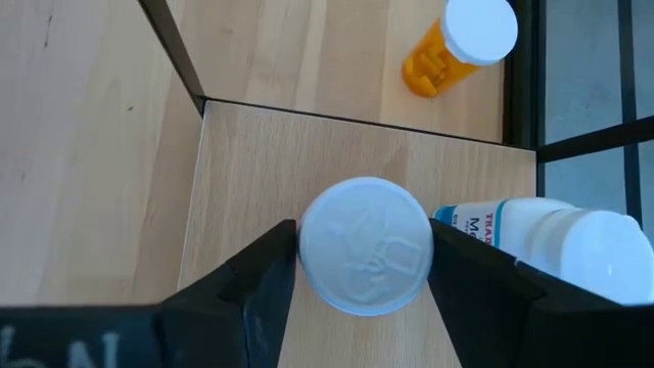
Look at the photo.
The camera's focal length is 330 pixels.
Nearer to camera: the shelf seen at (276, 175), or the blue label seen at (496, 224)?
blue label
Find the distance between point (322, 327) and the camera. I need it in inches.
6.3
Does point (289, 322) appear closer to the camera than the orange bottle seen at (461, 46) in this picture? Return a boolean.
True
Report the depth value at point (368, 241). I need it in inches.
3.4
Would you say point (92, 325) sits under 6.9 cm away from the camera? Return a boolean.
True
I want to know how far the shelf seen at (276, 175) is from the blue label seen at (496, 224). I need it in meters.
0.101
